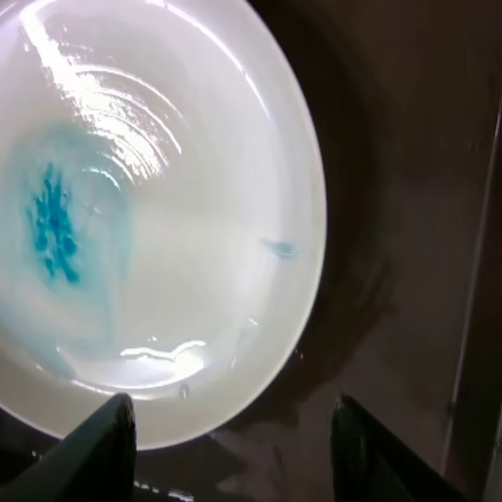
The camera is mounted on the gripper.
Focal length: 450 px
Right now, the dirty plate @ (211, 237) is 0.080 m from the gripper tips.
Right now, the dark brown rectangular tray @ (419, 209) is 0.089 m from the gripper tips.
